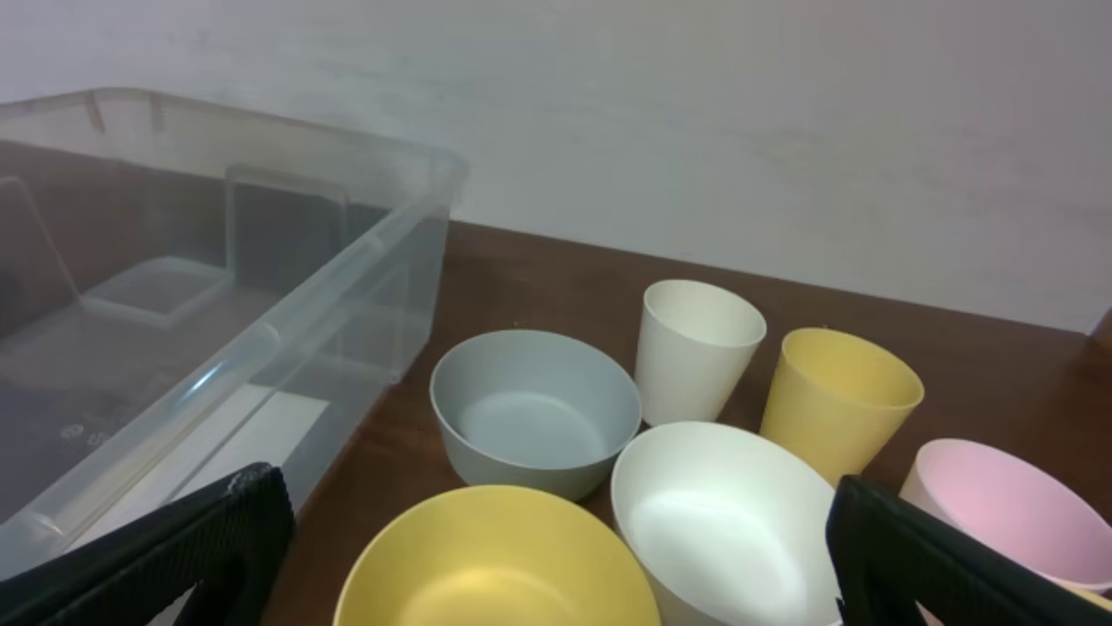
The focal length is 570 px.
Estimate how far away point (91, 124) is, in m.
0.38
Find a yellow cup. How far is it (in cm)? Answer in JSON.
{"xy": [824, 416], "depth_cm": 30.1}
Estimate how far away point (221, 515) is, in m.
0.08
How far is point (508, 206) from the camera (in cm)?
60.9
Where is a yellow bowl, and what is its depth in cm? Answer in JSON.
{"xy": [496, 557], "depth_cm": 26.2}
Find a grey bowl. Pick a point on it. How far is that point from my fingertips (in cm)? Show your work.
Where the fingertips would meet: at (549, 517), depth ≈ 9.5 cm
Grey bowl: at (534, 397), depth ≈ 38.0 cm
Ahead = object depth - fingertip depth = 38.0 - 9.5 = 28.5 cm
Right of the fingertips ≈ -1.1 cm
Down from the fingertips ≈ 2.3 cm
Distance = sqrt(ahead^2 + right^2 + down^2) = sqrt(28.5^2 + (-1.1)^2 + 2.3^2) = 28.6 cm
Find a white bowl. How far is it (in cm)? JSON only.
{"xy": [723, 501], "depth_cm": 31.8}
